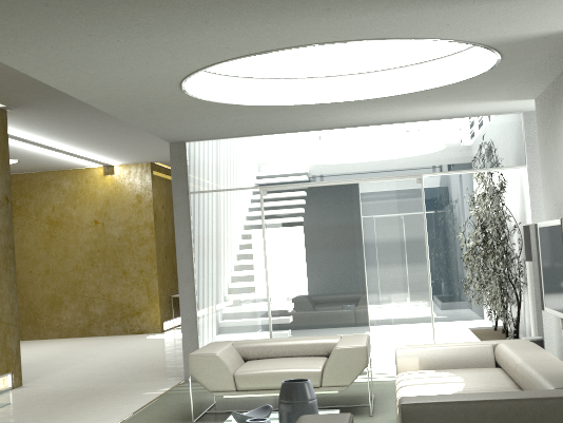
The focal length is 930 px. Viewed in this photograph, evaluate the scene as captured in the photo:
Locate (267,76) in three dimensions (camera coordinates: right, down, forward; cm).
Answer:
(-13, -121, 840)

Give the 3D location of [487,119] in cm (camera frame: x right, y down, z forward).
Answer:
(222, -99, 1023)

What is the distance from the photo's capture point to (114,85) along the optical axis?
7023 millimetres

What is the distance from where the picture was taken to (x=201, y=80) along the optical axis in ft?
25.7

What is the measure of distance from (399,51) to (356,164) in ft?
8.58

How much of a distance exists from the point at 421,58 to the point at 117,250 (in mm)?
10877

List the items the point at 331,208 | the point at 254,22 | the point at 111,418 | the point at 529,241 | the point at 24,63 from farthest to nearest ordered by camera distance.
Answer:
the point at 331,208, the point at 529,241, the point at 111,418, the point at 24,63, the point at 254,22

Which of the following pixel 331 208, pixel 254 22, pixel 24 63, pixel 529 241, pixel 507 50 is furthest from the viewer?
pixel 331 208

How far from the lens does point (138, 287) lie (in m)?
17.9

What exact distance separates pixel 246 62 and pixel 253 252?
310 centimetres

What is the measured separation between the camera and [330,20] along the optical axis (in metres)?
5.55

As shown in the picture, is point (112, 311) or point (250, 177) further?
point (112, 311)

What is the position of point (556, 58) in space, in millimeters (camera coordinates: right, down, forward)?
(2103, -1173, 7301)

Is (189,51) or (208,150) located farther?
(208,150)

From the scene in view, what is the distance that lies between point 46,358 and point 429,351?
8.64 meters

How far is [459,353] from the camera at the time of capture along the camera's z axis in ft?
23.1

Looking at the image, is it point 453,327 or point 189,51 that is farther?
point 453,327

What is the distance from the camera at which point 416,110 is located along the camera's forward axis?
9.51 meters

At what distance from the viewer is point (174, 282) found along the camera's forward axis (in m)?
19.2

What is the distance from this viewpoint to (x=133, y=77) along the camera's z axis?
6763 millimetres

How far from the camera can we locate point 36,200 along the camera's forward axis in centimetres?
1818

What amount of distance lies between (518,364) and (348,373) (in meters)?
1.91

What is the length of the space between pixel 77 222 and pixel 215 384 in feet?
36.2
